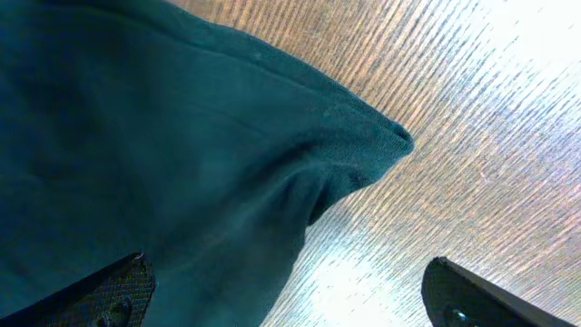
* **Cam-frame gripper up/down to face the black garment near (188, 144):** Up
* **the black garment side relative to gripper (left/right):** Left
* **the black garment offset from the fingertips along pointing direction:** 4.2 cm
